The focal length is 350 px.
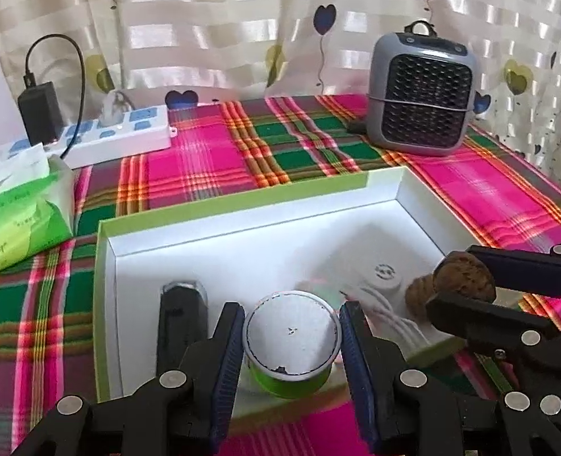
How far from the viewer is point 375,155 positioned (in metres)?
0.369

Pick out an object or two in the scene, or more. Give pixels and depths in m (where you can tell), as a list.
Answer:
- green tissue pack [7, 218]: 0.223 m
- grey mesh-fronted fan [425, 92]

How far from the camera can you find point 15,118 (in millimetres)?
380

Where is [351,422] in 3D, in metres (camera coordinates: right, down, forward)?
(0.036, 0.101, 0.159)

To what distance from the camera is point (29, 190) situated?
23.5 centimetres

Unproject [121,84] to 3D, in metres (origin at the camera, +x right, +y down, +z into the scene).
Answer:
(-0.214, -0.190, 0.405)

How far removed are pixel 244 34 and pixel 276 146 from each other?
17.5cm

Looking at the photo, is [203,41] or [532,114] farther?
[532,114]

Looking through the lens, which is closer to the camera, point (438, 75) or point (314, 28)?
point (438, 75)

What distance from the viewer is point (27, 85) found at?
30.0cm

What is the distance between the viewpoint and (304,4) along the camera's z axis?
381 mm

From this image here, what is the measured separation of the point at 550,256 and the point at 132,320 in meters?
0.228

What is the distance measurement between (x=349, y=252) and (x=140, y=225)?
15.1cm

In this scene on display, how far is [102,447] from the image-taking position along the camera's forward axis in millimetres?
64

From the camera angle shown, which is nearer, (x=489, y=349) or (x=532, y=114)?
(x=489, y=349)

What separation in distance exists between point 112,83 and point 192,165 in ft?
0.647

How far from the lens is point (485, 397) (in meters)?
0.163

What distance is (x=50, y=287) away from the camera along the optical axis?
216 mm
